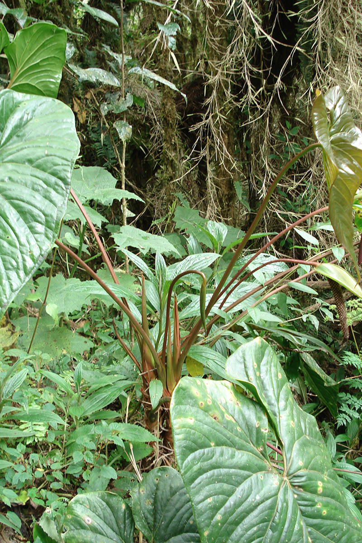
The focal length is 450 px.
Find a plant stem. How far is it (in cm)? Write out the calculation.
Pixel: (242, 246)
Edges: (180, 358), (312, 143)
Apparent size = sqrt((312 - 180)^2 + (358 - 143)^2) = 252 px
Actual size: about 73.8 cm
Depth = focal length * actual size / apparent size = 450 * 73.8 / 252 = 131.8 cm
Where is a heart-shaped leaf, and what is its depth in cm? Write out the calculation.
Pixel: (37, 59)
Edges: (30, 93), (44, 22)
Apparent size = sqrt((44 - 30)^2 + (93 - 22)^2) = 72 px
Actual size: about 20.9 cm
Depth = focal length * actual size / apparent size = 450 * 20.9 / 72 = 130.6 cm
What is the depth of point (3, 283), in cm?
77.6
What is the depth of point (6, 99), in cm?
97.1
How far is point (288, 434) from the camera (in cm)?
112.3
